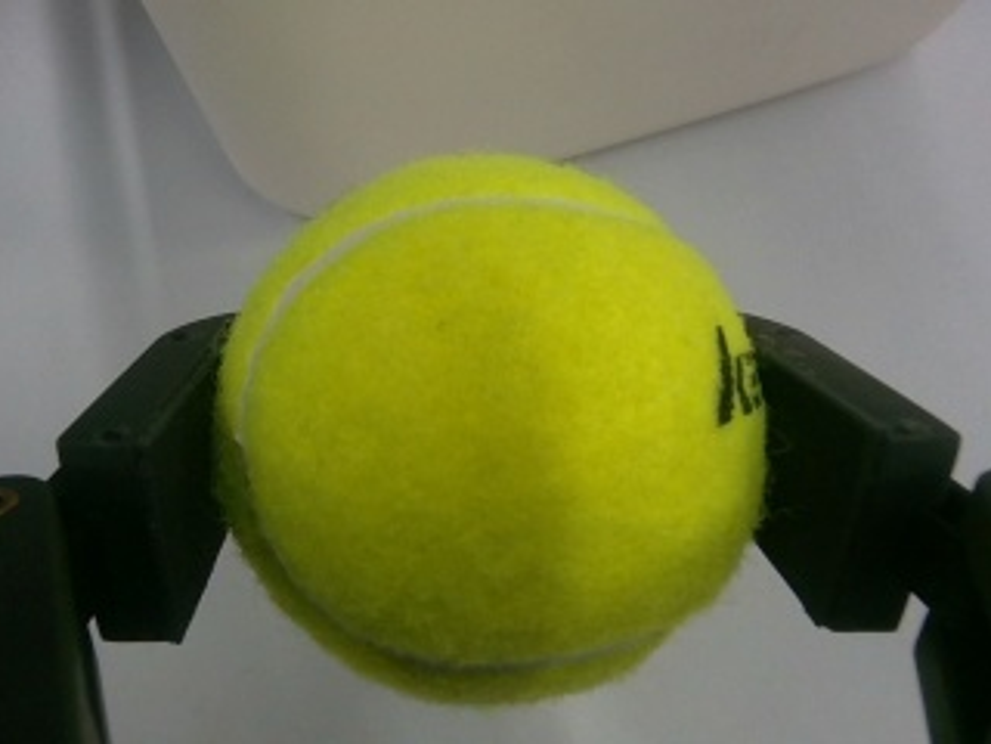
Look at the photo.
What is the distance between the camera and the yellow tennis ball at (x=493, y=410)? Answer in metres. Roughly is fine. 0.07 m.
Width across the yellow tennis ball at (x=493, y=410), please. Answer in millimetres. 68 mm.
